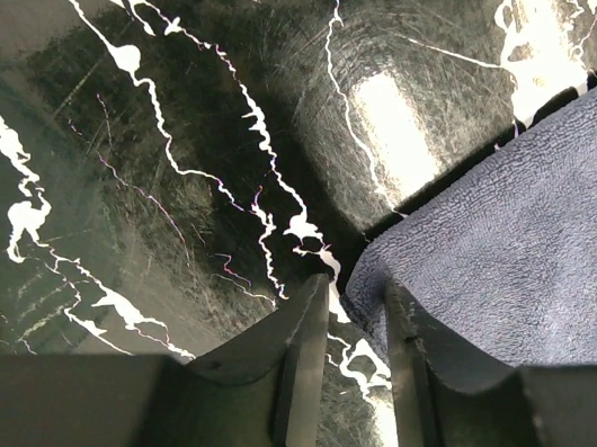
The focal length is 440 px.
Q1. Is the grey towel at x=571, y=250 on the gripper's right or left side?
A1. It's right for the grey towel at x=571, y=250.

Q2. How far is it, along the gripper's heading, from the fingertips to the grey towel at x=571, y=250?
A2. Close to 25 mm.

